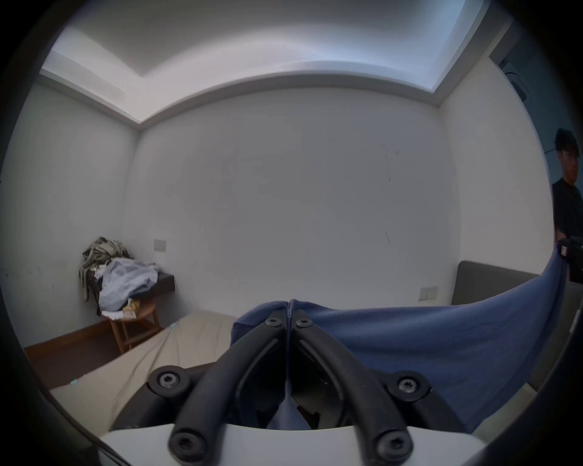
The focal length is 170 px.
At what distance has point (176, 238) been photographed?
1230 mm

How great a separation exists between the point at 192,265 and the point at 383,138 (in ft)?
5.655

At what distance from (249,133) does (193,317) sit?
4.695 feet

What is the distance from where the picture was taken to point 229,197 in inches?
45.53

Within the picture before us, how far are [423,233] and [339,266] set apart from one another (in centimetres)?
63.8

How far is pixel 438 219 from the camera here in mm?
932

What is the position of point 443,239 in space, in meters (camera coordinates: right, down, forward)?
(1.083, 0.039, 0.924)

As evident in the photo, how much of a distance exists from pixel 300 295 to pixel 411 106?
5.691 feet

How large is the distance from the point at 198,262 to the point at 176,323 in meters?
0.489

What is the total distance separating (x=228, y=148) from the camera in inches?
45.93

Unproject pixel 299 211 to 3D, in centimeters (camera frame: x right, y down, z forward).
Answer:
(4.7, -14.4, 108.4)

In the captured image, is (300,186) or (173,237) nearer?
(300,186)

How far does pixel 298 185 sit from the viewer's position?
3.567 ft

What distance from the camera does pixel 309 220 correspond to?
1.074 metres

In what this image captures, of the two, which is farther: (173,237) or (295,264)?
(173,237)

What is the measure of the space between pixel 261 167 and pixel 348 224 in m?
0.691

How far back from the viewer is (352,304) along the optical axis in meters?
1.028

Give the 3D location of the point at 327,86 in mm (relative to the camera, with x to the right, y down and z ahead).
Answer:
(287, -1197, 1048)

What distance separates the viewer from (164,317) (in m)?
1.277

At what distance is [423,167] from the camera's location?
950mm

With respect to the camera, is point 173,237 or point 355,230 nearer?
point 355,230
